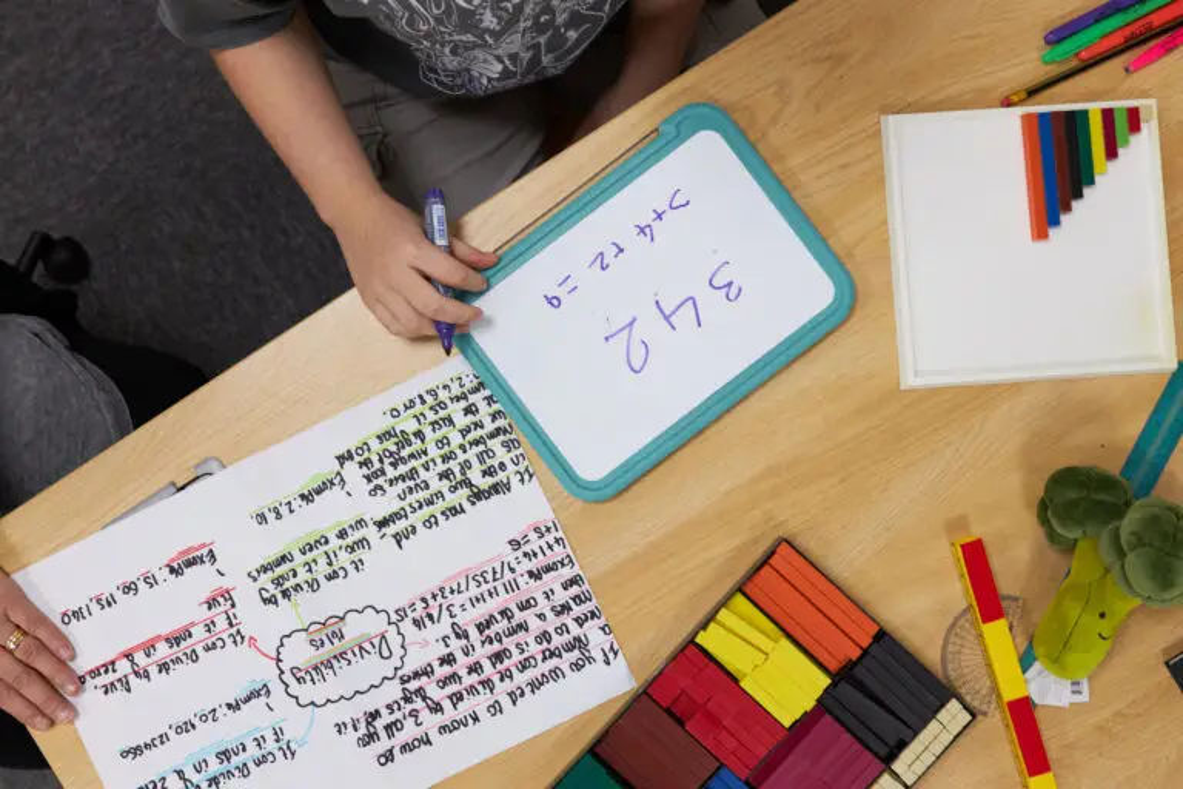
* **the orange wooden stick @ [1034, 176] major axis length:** 0.100 m.
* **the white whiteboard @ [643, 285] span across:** 0.171 m.
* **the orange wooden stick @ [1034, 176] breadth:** 0.011 m.
